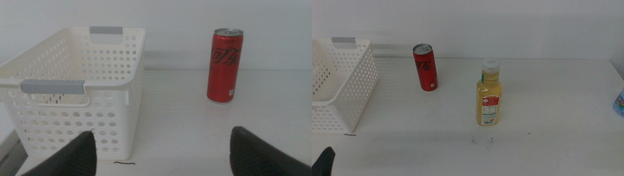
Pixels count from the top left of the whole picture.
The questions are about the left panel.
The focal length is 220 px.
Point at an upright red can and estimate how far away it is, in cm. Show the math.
Position in the image: (224, 65)
Edge pixels: (210, 63), (238, 66)
Apparent size = sqrt((238 - 210)^2 + (66 - 63)^2) = 28 px
Actual size ≈ 5.2 cm
Distance = focal length * actual size / apparent size = 220 * 5.2 / 28 = 40.9 cm
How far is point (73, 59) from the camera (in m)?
0.489
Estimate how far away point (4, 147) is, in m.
0.358
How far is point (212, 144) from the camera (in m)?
0.365
